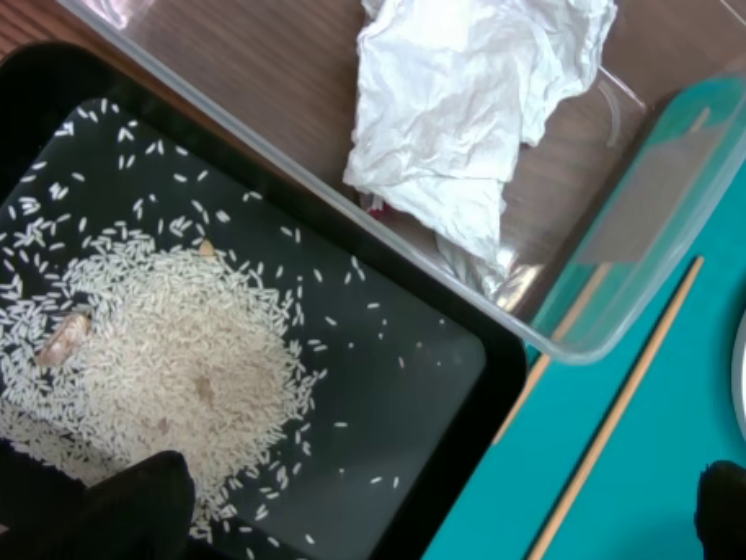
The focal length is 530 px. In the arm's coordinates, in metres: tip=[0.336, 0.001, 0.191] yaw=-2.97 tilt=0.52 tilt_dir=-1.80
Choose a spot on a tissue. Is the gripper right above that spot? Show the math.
Tissue: at (472, 64)
Going straight down, the gripper lands at: (368, 362)
Gap right in the image ≈ 0.044 m
Gap up in the image ≈ 0.146 m
Image right, in the arm's axes = (cos(yaw), sin(yaw)) = (cos(-2.97), sin(-2.97)) = (-0.985, -0.171)
Image up, in the arm's axes = (-sin(yaw), cos(yaw)) = (0.171, -0.985)
Move = gap right * image right + gap up * image up = 0.044 * (-0.985, -0.171) + 0.146 * (0.171, -0.985) = (-0.018, -0.151) m
Goal = tip + move = (0.336, 0.001) + (-0.018, -0.151) = (0.318, -0.150) m
Length of the move = sqrt((-0.018)^2 + (-0.151)^2) = 0.152 m
Lined up (within 0.02 m)? 0.152 >= 0.02, so no
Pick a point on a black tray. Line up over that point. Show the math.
Black tray: at (421, 415)
Going straight down, the gripper lands at: (368, 362)
Gap right in the image ≈ 0.029 m
Gap up in the image ≈ -0.029 m
Image right, in the arm's axes = (cos(yaw), sin(yaw)) = (cos(-2.97), sin(-2.97)) = (-0.985, -0.171)
Image up, in the arm's axes = (-sin(yaw), cos(yaw)) = (0.171, -0.985)
Move = gap right * image right + gap up * image up = 0.029 * (-0.985, -0.171) + (-0.029) * (0.171, -0.985) = (-0.034, 0.024) m
Goal = tip + move = (0.336, 0.001) + (-0.034, 0.024) = (0.302, 0.025) m
Length of the move = sqrt((-0.034)^2 + 0.024^2) = 0.042 m
Already lined up (within 0.02 m)? 0.042 >= 0.02, so no
